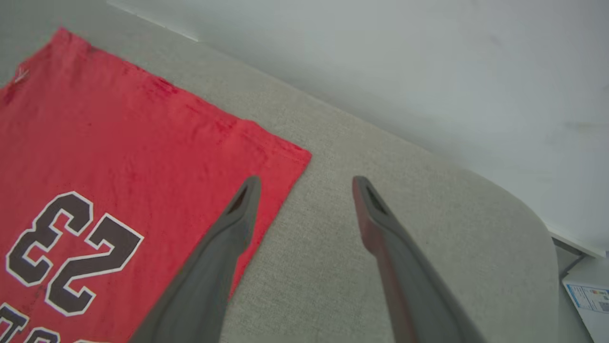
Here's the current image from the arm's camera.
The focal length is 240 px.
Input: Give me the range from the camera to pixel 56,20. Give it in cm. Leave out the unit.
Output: 28.2
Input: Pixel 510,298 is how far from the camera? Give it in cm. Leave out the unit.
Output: 25.1
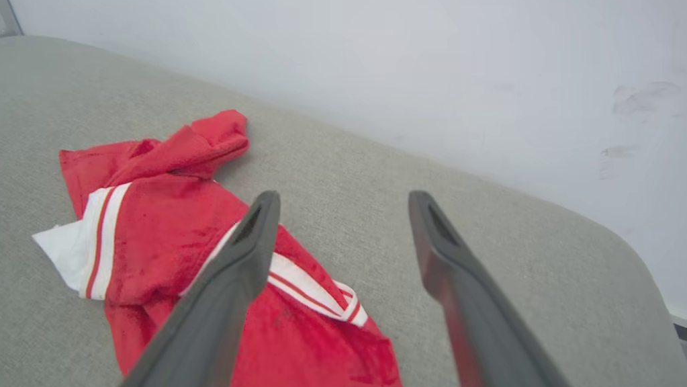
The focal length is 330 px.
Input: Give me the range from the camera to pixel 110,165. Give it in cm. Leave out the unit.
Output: 33.4
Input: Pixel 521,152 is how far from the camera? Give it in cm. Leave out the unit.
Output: 58.4
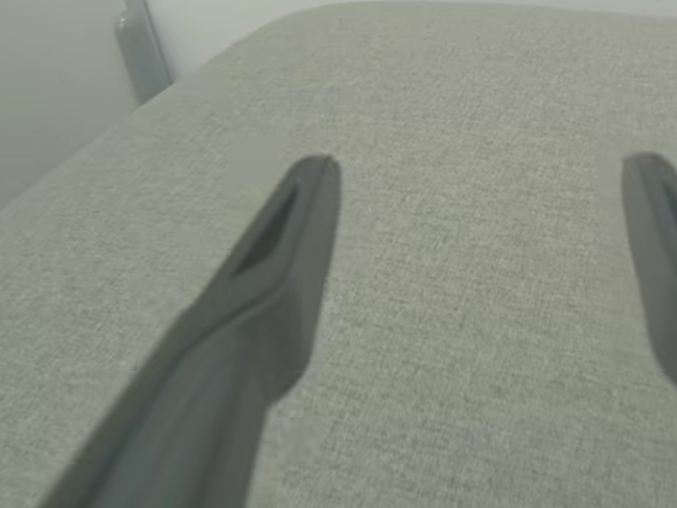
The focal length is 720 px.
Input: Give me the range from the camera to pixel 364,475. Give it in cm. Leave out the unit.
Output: 22.6
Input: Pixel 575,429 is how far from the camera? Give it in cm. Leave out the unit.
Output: 21.6
